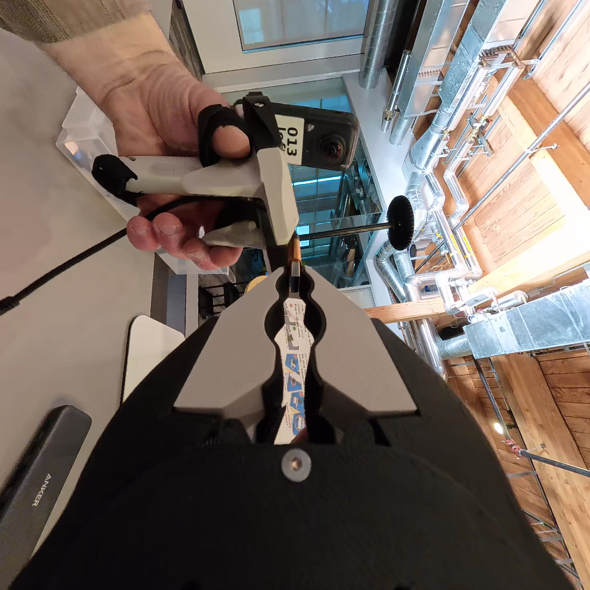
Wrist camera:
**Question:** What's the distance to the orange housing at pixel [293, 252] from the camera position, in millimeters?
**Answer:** 141

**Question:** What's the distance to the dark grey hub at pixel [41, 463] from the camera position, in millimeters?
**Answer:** 194

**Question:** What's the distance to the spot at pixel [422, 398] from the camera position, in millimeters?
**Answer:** 67

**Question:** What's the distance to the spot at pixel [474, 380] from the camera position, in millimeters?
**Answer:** 3574

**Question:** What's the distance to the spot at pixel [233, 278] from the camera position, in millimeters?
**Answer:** 4126

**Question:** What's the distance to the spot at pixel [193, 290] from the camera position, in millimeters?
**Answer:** 568

